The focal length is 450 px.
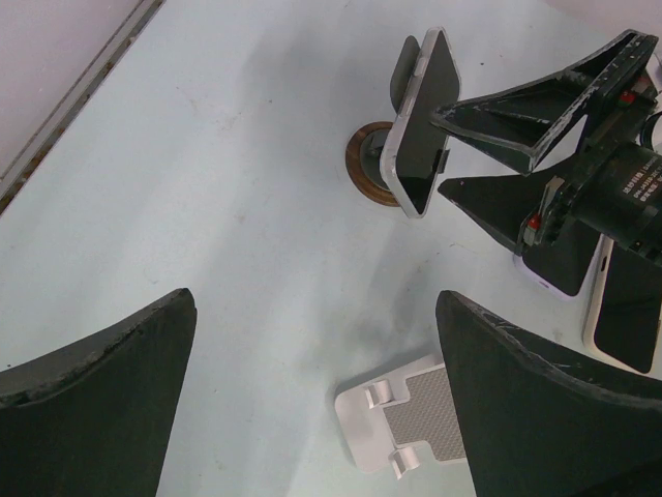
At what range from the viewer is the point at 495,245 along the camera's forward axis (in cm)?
45.7

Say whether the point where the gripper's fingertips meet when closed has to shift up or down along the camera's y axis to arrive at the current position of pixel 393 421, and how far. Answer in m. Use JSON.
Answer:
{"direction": "down", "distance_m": 0.110}

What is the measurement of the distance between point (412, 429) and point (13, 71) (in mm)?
422

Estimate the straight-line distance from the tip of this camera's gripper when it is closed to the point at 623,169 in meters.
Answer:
0.224

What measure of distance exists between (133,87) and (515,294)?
0.419 m

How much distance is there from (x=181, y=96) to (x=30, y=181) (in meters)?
0.152

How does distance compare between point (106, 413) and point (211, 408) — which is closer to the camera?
point (106, 413)

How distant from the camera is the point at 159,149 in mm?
399

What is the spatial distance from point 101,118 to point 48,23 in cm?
8.4

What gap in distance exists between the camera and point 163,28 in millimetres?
438

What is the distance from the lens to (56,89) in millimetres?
408

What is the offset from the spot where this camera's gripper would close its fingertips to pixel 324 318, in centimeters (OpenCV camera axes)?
(0.1, 4.3, 24.0)

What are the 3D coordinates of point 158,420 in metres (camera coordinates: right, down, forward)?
(-0.046, 0.046, 0.116)

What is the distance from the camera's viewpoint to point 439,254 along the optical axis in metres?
0.438

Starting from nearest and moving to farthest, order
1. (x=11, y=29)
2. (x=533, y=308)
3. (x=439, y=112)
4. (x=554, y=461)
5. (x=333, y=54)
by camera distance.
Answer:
(x=554, y=461)
(x=439, y=112)
(x=11, y=29)
(x=533, y=308)
(x=333, y=54)

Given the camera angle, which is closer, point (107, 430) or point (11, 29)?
point (107, 430)

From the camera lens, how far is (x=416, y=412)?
31.8 cm

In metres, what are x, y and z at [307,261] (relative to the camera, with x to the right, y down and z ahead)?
(-0.021, 0.012, 0.402)

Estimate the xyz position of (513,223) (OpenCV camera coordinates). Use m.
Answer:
(0.143, -0.020, 0.352)

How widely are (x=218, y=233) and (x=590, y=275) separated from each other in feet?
1.258

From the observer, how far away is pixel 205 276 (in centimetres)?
37.5

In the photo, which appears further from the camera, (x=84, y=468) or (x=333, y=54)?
(x=333, y=54)

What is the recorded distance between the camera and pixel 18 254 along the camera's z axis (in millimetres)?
344

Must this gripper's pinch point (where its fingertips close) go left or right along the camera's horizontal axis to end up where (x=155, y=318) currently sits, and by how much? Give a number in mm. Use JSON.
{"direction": "left", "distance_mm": 40}

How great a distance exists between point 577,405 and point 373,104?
1.451ft

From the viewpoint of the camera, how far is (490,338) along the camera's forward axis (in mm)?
102

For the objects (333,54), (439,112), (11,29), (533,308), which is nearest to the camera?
(439,112)
